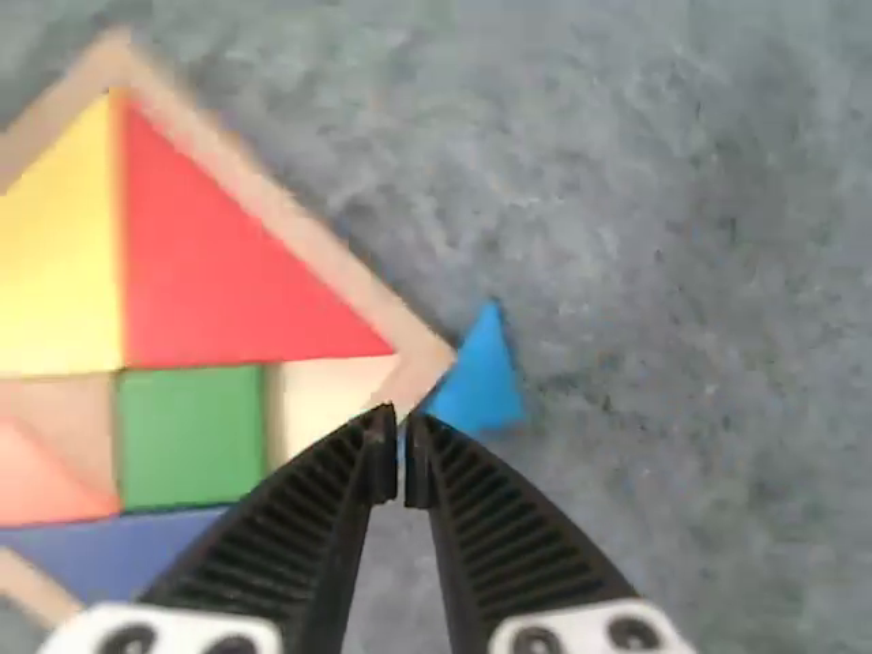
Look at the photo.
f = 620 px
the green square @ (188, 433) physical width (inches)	1.4
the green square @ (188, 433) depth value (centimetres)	15.8
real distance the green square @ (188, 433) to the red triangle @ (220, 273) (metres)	0.042
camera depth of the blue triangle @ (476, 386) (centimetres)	17.2
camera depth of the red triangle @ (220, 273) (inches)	6.2
